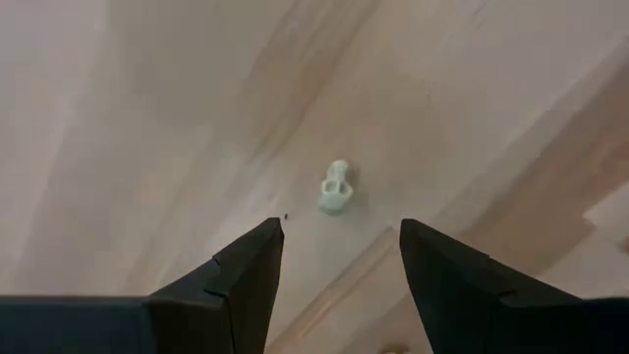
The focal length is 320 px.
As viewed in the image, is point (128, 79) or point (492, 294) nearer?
point (492, 294)

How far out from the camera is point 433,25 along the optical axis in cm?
10.1

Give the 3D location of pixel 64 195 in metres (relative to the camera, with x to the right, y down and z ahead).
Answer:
(-0.108, 0.007, 0.135)

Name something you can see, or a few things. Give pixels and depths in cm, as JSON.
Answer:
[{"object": "pale whitish trinket", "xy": [334, 187], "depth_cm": 12.8}]

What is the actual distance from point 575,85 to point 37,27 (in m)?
0.183

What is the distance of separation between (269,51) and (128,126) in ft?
0.204

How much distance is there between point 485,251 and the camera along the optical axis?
0.457 feet

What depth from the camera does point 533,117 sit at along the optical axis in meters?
0.113

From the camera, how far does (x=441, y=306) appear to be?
0.259 ft

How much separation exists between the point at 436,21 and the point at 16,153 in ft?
0.549

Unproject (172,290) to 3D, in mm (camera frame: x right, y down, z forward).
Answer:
(-27, 21, 60)

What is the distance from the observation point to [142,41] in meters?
0.107

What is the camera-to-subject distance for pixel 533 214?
13.0 centimetres

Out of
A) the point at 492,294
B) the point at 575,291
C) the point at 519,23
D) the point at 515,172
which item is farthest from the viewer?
the point at 575,291

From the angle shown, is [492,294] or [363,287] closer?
[492,294]

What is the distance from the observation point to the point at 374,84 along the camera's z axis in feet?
0.361

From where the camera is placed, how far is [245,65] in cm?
10.9

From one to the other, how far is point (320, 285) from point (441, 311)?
0.263ft
